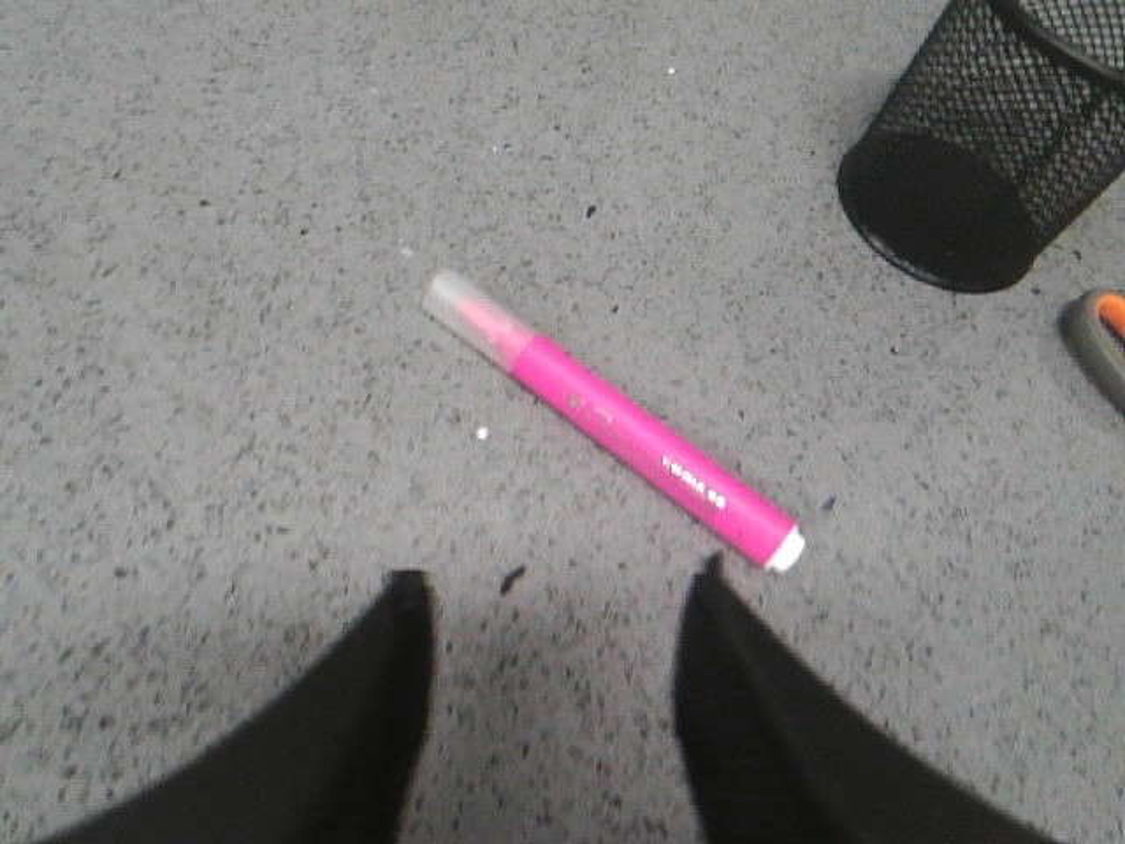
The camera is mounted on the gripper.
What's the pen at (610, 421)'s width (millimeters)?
Best guess: 16 mm.
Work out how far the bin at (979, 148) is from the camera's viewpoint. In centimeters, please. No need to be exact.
Approximately 29 cm.
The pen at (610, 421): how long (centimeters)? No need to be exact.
It measures roughly 13 cm.
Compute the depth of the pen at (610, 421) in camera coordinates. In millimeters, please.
Roughly 249 mm from the viewpoint.
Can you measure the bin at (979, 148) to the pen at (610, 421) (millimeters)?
Just about 155 mm.
